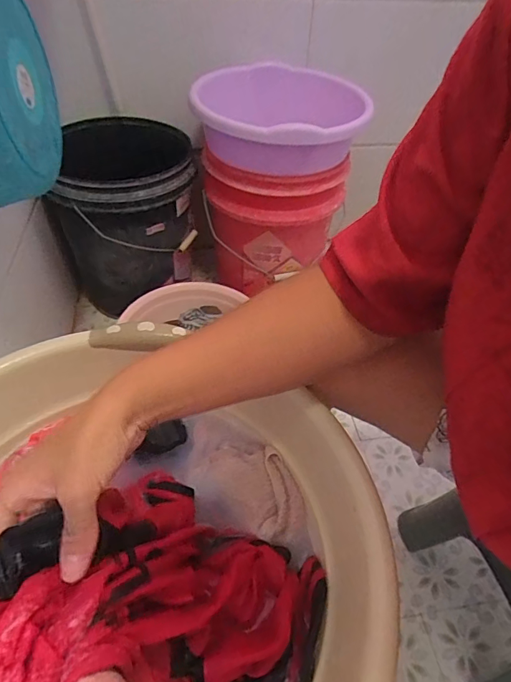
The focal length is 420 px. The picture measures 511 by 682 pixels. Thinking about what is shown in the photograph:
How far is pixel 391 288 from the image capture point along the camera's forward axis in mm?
283

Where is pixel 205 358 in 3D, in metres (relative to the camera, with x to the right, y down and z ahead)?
(-0.035, 0.012, 0.302)

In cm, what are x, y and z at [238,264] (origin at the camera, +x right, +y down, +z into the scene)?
(-3.9, -17.5, 97.1)

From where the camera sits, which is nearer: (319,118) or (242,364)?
(242,364)

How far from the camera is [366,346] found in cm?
34.3

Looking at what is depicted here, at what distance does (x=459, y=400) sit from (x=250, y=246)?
27.63 inches

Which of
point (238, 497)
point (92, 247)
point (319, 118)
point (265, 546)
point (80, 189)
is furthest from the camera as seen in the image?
point (319, 118)

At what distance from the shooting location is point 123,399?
0.905 feet

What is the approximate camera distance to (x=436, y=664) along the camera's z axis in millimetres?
624

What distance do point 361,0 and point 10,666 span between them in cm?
113.4

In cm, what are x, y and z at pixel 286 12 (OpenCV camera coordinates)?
(6.3, -66.7, 85.9)

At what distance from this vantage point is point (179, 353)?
29.8 cm

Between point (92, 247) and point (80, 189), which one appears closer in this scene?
point (80, 189)

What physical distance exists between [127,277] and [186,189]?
0.789ft

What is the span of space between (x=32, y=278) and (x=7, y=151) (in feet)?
1.666

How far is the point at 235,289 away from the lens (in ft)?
3.366

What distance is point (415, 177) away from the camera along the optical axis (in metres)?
0.253

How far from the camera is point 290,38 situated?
88.8 cm

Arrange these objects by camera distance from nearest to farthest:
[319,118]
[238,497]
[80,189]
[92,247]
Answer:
[238,497] < [80,189] < [92,247] < [319,118]

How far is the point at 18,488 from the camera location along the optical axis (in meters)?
0.256

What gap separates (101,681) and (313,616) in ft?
0.631

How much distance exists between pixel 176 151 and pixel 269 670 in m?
1.034

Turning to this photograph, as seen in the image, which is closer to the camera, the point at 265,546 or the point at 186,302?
the point at 265,546
